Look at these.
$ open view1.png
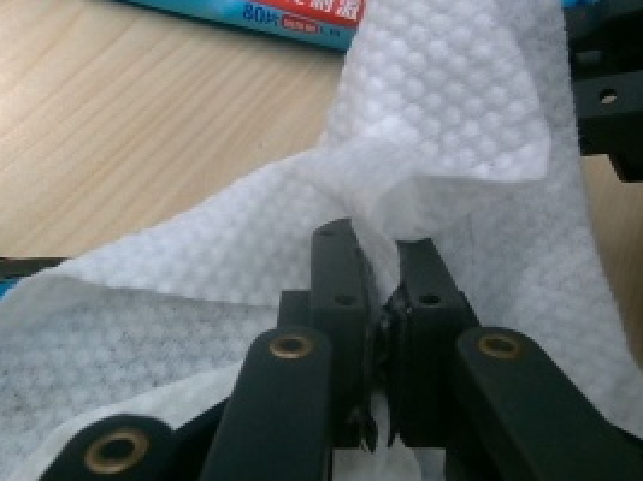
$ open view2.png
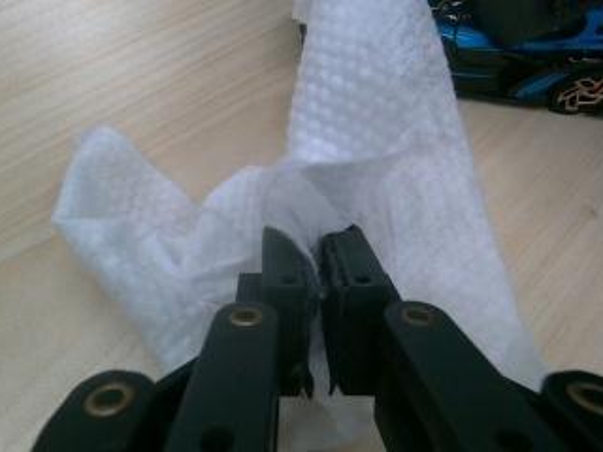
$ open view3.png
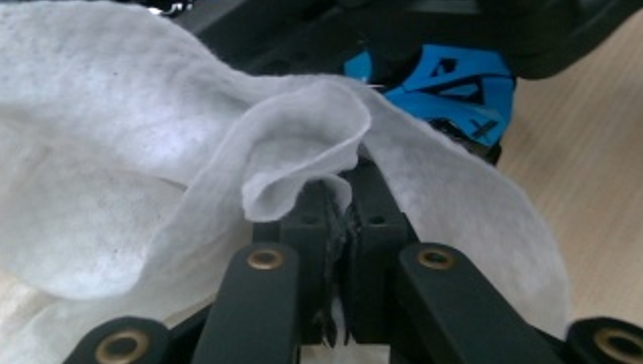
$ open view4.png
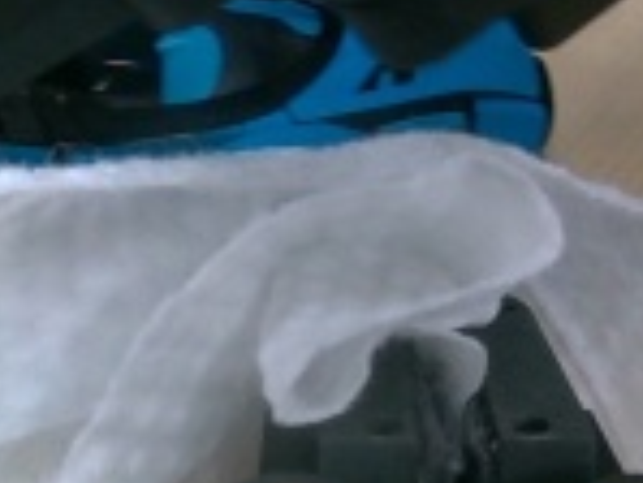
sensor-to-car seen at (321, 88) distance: 112 mm.
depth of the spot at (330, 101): 112 mm.
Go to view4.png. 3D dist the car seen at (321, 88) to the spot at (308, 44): 6 mm.
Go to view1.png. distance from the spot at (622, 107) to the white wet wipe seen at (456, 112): 41 mm.
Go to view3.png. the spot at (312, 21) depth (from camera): 69 mm.
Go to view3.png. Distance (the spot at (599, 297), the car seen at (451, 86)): 66 mm.
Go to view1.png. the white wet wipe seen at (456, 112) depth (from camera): 94 mm.
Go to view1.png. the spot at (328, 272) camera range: 86 mm.
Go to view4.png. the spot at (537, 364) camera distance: 79 mm.
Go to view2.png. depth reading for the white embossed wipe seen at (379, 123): 100 mm.
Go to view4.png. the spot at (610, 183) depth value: 142 mm.
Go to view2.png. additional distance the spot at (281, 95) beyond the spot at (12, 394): 61 mm.
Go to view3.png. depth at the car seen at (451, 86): 118 mm.
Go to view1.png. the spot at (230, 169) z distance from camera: 167 mm.
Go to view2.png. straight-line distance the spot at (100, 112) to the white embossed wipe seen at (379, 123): 102 mm.
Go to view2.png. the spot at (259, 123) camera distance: 150 mm.
